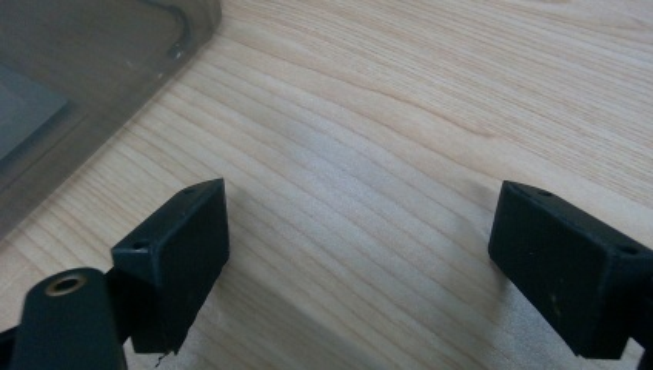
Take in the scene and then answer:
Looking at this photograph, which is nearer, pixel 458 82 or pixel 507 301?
pixel 507 301

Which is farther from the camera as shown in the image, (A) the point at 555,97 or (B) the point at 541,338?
(A) the point at 555,97

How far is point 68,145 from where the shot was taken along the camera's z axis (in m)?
0.119

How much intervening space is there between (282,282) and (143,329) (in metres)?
0.041

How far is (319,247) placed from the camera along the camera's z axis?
102mm

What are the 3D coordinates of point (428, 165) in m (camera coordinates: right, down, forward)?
(0.035, -0.006, 0.115)

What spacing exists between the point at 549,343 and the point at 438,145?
0.067 m

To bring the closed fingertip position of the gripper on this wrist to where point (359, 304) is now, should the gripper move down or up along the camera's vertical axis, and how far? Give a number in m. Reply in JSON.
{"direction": "down", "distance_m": 0.027}

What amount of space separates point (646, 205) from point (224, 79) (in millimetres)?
154

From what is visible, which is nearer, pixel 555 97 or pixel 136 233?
pixel 136 233

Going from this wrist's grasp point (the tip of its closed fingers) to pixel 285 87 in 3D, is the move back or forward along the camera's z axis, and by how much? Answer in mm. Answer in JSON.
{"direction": "forward", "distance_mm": 19}

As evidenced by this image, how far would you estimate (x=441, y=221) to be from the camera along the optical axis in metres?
0.106

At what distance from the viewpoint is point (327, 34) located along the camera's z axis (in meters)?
0.146

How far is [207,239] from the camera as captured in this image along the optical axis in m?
0.078

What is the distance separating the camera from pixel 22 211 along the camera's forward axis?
0.107 metres

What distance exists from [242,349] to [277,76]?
0.323 feet

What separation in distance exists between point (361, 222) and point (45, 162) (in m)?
0.111

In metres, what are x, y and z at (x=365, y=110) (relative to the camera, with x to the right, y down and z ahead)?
(0.015, -0.028, 0.126)

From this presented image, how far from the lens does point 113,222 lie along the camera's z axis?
0.106 m

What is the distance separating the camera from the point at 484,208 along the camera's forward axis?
0.353 ft

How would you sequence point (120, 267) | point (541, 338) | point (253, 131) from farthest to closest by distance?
point (253, 131) > point (541, 338) > point (120, 267)

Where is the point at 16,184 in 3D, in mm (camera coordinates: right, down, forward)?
(-104, 0, 112)

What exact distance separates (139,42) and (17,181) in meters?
0.072

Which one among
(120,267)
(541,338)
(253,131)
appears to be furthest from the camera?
(253,131)

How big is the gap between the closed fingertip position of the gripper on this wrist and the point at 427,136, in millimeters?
37

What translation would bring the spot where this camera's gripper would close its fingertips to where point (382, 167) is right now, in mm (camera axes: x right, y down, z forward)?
(11, -12, 2)

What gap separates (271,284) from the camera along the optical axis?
97 millimetres
